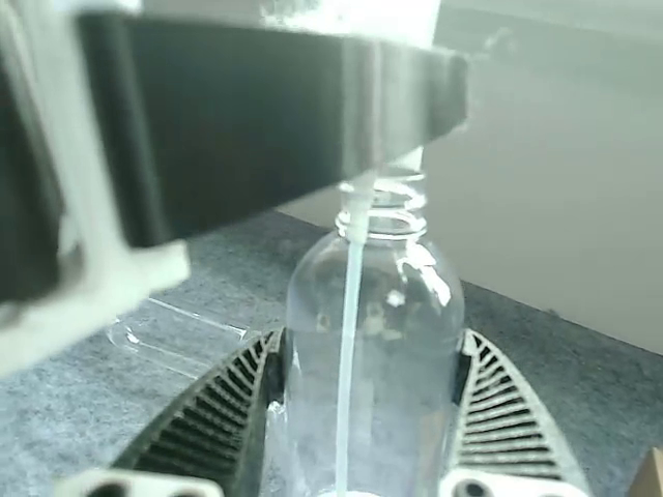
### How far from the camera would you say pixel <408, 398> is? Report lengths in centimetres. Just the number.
11.8

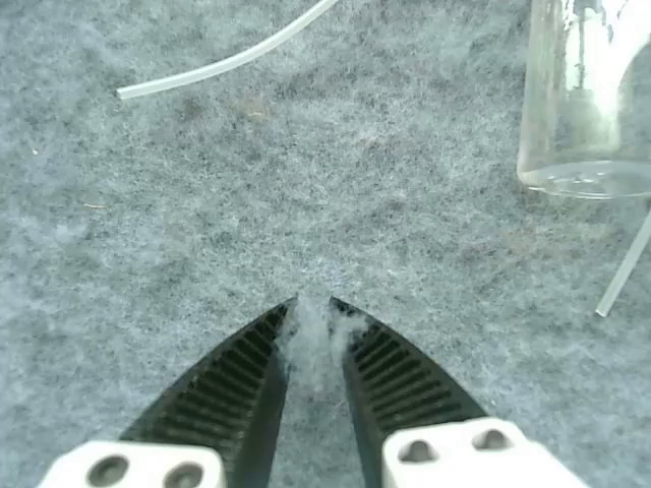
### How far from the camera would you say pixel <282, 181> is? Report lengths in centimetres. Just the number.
14.1

